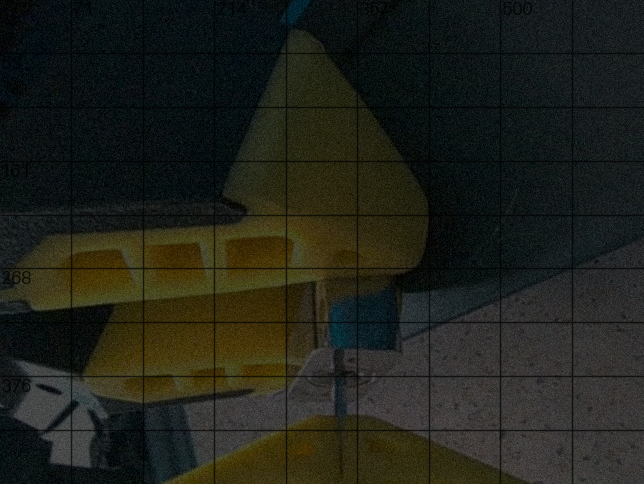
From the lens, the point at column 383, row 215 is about 92 millimeters away.
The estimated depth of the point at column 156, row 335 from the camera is 119 millimeters.
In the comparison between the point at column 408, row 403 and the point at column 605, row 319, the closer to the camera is the point at column 605, row 319.
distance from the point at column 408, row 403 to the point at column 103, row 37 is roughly 256 millimeters
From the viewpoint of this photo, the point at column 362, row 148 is 92 millimeters away.
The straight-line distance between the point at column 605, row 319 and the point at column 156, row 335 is 196 millimeters.
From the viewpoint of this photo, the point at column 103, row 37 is 86 millimeters away.
